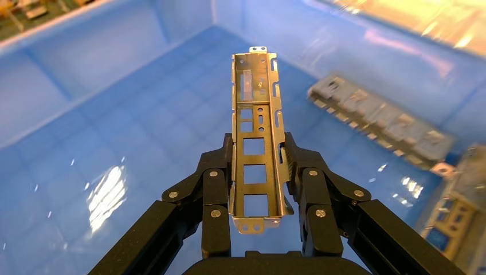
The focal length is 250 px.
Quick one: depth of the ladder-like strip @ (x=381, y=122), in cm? Approximately 20.1 centimeters
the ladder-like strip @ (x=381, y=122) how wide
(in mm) Approximately 35 millimeters
